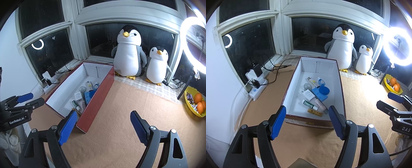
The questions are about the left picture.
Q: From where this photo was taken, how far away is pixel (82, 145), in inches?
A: It's roughly 9.3 inches from the lens.
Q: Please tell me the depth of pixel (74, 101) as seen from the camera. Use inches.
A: Depth: 14.1 inches.
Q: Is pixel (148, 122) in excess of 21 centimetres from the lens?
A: yes
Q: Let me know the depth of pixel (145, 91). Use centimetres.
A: 37.5 centimetres from the camera.
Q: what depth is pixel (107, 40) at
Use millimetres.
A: Depth: 513 millimetres.
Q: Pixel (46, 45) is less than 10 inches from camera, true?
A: no
